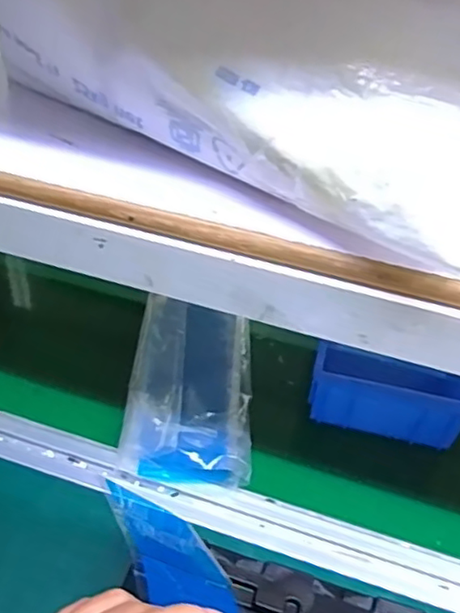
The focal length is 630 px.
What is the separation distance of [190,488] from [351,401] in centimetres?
14.9

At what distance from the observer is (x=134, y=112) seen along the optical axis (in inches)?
15.08

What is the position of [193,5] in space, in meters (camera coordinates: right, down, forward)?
(-0.019, -0.146, 0.334)

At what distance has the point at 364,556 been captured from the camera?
45.7 cm

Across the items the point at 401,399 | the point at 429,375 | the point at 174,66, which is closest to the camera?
the point at 174,66

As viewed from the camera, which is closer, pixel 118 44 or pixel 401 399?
pixel 118 44

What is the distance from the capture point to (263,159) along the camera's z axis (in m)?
0.336

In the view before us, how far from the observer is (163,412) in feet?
1.708

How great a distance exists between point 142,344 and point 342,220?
0.974ft

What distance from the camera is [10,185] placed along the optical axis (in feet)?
1.212

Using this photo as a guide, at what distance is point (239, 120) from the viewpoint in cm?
32.9

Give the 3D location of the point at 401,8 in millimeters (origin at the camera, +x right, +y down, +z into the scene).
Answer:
(77, -134, 316)

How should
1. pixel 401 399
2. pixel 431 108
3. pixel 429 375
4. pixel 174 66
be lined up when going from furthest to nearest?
1. pixel 429 375
2. pixel 401 399
3. pixel 174 66
4. pixel 431 108

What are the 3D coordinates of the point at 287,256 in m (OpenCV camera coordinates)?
(0.030, -0.025, 0.345)

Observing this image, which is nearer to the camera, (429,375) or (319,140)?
(319,140)

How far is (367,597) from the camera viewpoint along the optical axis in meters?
0.401

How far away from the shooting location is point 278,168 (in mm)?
332

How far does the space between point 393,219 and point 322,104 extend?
0.064 meters

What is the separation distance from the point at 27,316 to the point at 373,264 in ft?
2.196

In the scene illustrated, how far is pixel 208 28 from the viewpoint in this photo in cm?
33.3

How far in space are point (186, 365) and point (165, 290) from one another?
0.632 feet

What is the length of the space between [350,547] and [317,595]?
7.1 cm

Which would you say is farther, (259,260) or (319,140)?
(259,260)
